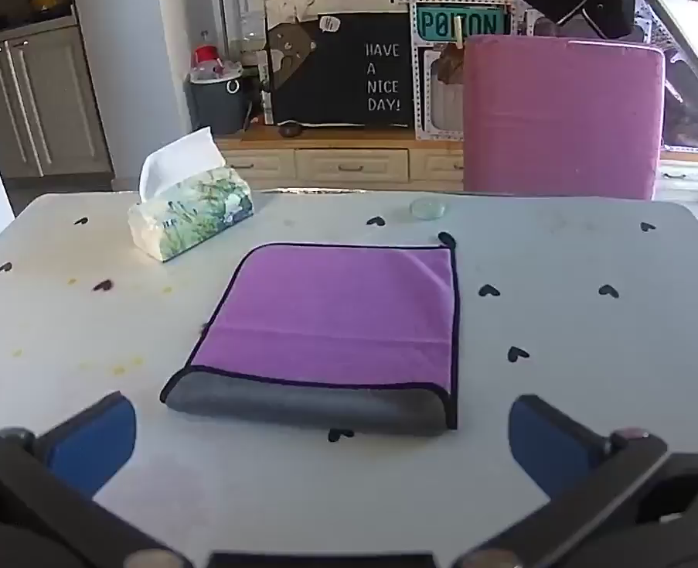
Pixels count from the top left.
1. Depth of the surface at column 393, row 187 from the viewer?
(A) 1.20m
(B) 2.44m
(B) 2.44m
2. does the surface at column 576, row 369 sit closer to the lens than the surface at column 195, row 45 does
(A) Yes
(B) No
(A) Yes
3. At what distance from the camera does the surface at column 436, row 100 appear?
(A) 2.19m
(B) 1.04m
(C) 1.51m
(A) 2.19m
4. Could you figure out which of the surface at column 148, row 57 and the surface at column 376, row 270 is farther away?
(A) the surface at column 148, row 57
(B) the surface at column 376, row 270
(A) the surface at column 148, row 57
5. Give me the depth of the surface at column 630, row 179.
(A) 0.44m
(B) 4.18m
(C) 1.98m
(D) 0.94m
(C) 1.98m
